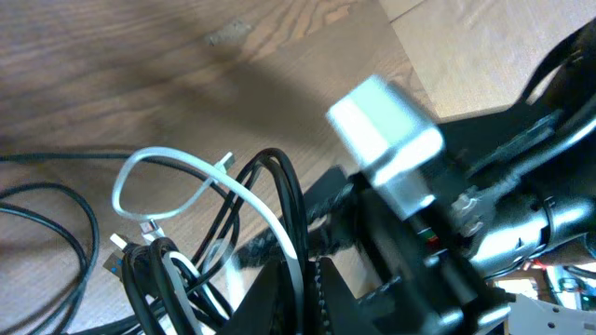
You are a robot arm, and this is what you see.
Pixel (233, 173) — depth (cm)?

34.2 cm.

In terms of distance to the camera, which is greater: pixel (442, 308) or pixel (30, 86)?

Pixel (30, 86).

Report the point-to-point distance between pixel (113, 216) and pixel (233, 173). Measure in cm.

12.6 cm.

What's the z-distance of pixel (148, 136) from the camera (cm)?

28.9 cm.

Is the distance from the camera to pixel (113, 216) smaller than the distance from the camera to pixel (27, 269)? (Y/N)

N.

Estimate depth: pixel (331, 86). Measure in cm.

51.9 cm.

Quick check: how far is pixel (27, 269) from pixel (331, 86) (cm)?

44.8 cm.

